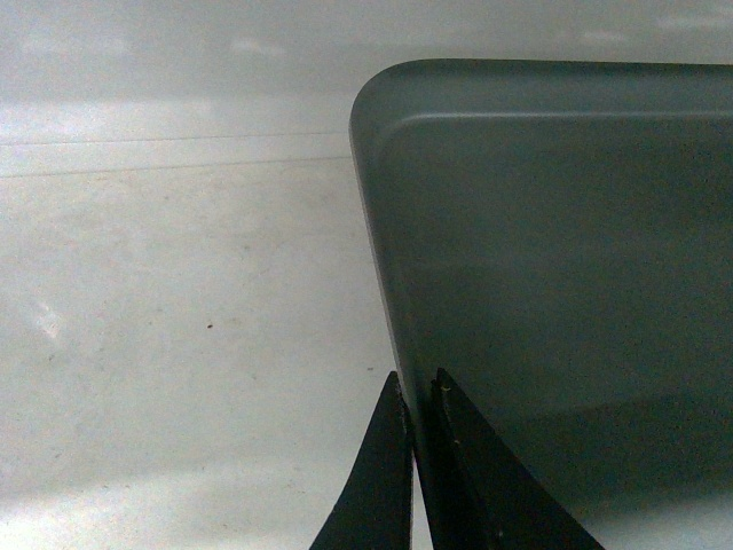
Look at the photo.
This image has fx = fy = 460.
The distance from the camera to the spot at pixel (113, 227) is 27.2 centimetres.
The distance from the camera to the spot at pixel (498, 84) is 15.9 centimetres.
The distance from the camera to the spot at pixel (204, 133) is 30.2 centimetres.
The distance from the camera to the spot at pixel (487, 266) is 12.8 centimetres.
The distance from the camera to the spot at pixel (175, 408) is 20.4 centimetres.
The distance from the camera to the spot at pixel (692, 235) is 14.7 centimetres.
